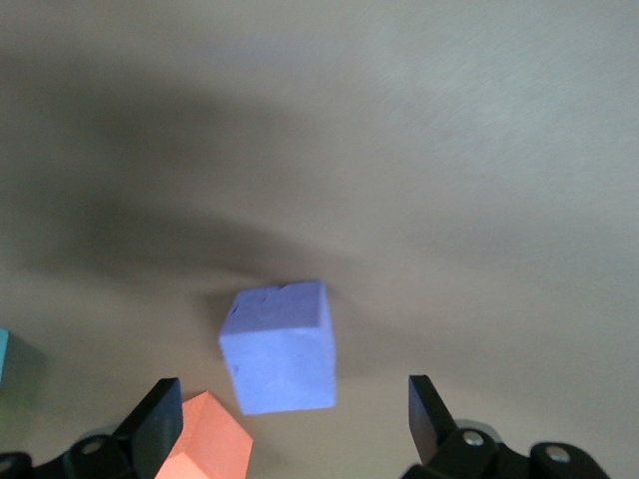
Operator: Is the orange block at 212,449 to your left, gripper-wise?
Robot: yes
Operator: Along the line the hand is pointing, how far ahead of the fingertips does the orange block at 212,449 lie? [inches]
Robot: The orange block at 212,449: 4.1 inches.
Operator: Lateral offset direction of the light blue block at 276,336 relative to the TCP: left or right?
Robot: From what I can see, left.
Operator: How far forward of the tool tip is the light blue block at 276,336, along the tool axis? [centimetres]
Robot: Approximately 5.6 centimetres.
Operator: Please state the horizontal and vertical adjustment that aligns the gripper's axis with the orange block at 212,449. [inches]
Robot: Shift 2.7 inches to the left and 4.1 inches down.
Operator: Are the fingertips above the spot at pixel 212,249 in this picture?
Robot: No.
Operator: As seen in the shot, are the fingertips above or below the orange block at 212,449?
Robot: The fingertips appear above the orange block at 212,449 in the shot.
